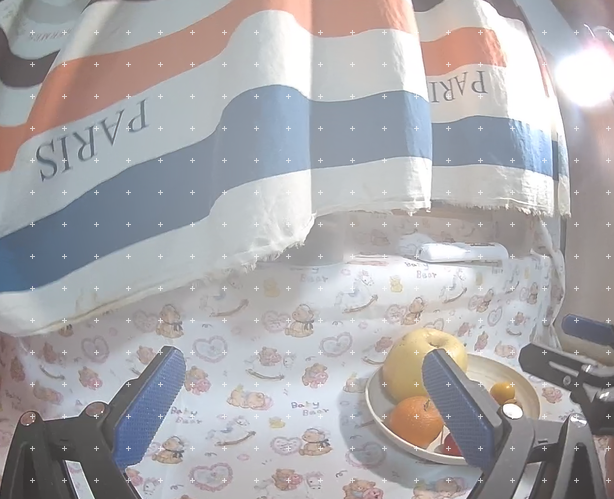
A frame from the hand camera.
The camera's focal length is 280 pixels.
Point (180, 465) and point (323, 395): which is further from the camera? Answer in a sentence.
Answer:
I think point (323, 395).
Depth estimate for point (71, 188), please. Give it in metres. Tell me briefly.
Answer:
Maybe 0.186 metres.
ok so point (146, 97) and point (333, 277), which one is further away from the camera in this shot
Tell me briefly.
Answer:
Point (333, 277).
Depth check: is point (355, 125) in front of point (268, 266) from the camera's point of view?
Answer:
yes
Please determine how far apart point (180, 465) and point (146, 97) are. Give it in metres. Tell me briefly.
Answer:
roughly 0.324 metres
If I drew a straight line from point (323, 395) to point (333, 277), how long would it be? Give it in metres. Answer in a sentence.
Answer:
I'd say 0.135 metres.
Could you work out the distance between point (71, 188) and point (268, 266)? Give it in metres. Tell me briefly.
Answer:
Just about 0.214 metres.
